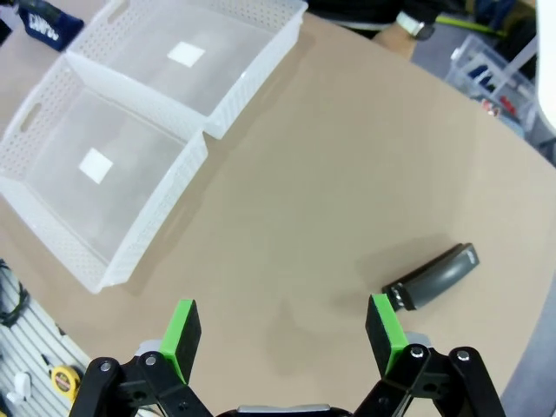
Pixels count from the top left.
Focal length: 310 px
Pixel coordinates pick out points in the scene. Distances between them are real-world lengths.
[request] How far apart, point to point, are pixel (433, 48) and pixel (86, 62)? Don't use digits.
[reply] One hundred seventy-six centimetres
[request] Along the viewing direction, how far away is pixel (19, 159)? Don't use digits.
[reply] Thirty-six centimetres
[request] Looking at this photo, what's the depth of pixel (433, 48)? Don't use digits.
[reply] One hundred forty-six centimetres
[request] Estimate the distance that separates pixel (19, 159) and pixel (459, 254). Don't use digits.
[reply] Sixty-one centimetres
[request] Distance of pixel (382, 215) from the lens? Don't use digits.
[reply] Thirty-six centimetres
[request] please estimate depth for pixel (363, 369)
Don't use digits.
[reply] Thirty-three centimetres
[request] camera to pixel (86, 62) distance pls
Don't use digits.
[reply] Thirty-three centimetres
[request] At what distance from the camera does pixel (425, 72) appear? Don't use digits.
[reply] Forty centimetres
